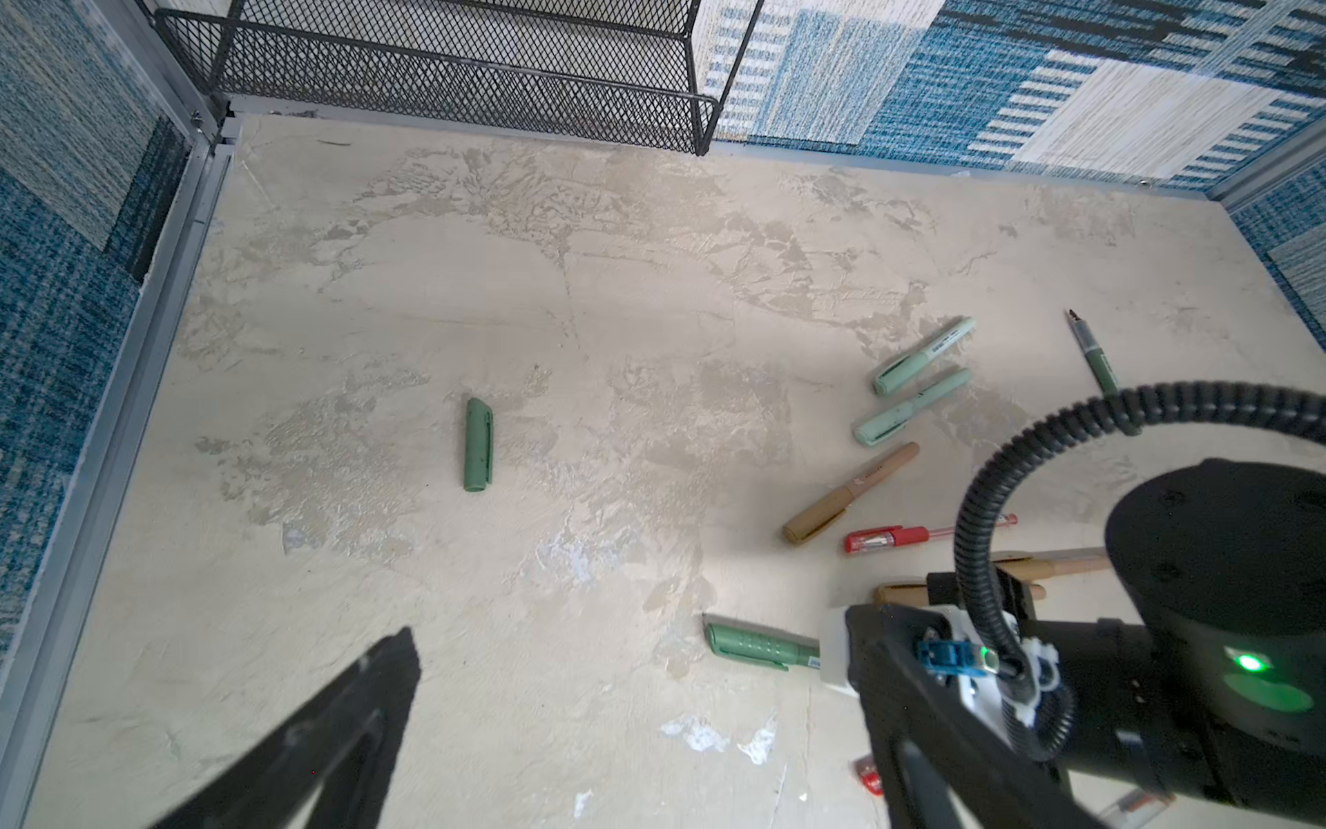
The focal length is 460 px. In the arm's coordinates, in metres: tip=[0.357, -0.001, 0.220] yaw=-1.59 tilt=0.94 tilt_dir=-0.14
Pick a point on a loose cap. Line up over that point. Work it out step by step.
Loose cap: pixel (477, 444)
Spot straight below the gripper: (575, 655)
Gap right in the picture ≈ -0.069 m
Gap up in the picture ≈ 0.114 m
Picture right, in the arm's axes = (cos(yaw), sin(yaw)) = (cos(-1.59), sin(-1.59)) = (-0.019, -1.000)
Picture up, in the arm's axes = (-sin(yaw), cos(yaw)) = (1.000, -0.019)
Move = gap right * picture right + gap up * picture up = -0.069 * (-0.019, -1.000) + 0.114 * (1.000, -0.019) = (0.115, 0.067) m
Goal = tip + move = (0.357, -0.001) + (0.115, 0.067) = (0.472, 0.066) m
Distance to move = sqrt(0.115^2 + 0.067^2) = 0.133 m
Already lined up (within 0.02 m)? 0.133 >= 0.02, so no
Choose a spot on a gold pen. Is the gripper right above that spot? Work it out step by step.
Gold pen: pixel (850, 491)
Spot straight below the gripper: (575, 655)
Gap right in the picture ≈ 0.192 m
Gap up in the picture ≈ 0.096 m
Picture right, in the arm's axes = (cos(yaw), sin(yaw)) = (cos(-1.59), sin(-1.59)) = (-0.019, -1.000)
Picture up, in the arm's axes = (-sin(yaw), cos(yaw)) = (1.000, -0.019)
Move = gap right * picture right + gap up * picture up = 0.192 * (-0.019, -1.000) + 0.096 * (1.000, -0.019) = (0.092, -0.194) m
Goal = tip + move = (0.357, -0.001) + (0.092, -0.194) = (0.449, -0.195) m
Distance to move = sqrt(0.092^2 + (-0.194)^2) = 0.215 m
Lined up (within 0.02 m)? 0.215 >= 0.02, so no
